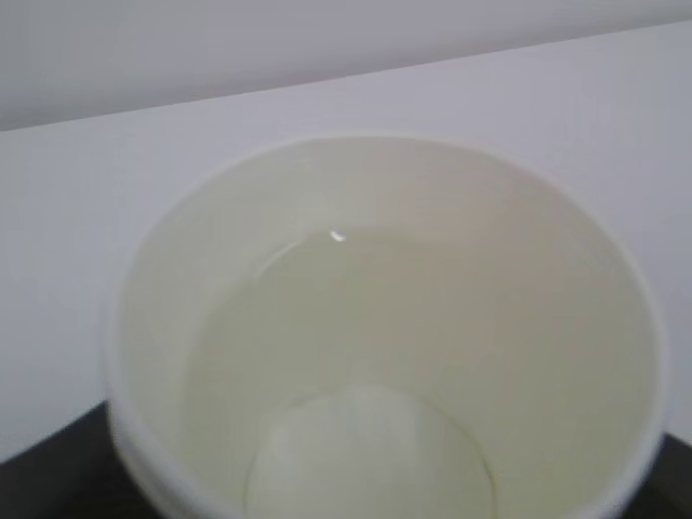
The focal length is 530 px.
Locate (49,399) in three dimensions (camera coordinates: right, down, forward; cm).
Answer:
(-7.9, 4.2, 14.3)

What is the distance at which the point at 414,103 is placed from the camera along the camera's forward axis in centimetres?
30.6

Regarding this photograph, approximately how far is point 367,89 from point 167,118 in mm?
117

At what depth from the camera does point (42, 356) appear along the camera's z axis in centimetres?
15.5

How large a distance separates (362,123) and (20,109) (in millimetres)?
190

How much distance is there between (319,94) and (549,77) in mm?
146

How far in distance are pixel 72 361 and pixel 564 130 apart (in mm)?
247

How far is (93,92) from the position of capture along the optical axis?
1.004ft

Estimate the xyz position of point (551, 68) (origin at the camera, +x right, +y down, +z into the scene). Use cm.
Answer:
(13.4, -11.3, 34.9)

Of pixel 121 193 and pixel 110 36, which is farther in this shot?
pixel 110 36

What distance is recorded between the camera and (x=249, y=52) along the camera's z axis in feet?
1.057

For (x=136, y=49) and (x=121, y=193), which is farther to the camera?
(x=136, y=49)

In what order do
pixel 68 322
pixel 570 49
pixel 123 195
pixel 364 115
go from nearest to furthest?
pixel 68 322 → pixel 123 195 → pixel 364 115 → pixel 570 49

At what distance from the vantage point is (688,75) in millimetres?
341

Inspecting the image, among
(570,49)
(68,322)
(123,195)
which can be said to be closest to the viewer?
(68,322)

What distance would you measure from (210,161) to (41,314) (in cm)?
10.7

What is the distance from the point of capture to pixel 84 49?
0.956 ft

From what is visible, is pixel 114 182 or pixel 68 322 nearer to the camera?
pixel 68 322

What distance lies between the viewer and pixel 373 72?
341 mm

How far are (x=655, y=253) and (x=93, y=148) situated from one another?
25.0 cm

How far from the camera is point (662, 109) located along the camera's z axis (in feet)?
0.983

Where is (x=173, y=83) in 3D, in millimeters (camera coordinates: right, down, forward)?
(-102, -94, 318)

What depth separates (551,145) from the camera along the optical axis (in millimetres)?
265
